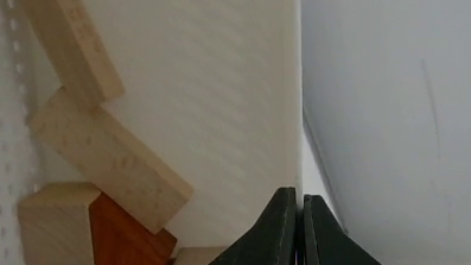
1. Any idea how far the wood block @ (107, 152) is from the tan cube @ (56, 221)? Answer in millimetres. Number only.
39
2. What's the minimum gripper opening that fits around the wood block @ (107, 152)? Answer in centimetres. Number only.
3.2
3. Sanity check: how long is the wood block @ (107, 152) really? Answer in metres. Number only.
0.081
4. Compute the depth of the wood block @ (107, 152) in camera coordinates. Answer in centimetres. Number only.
22.5
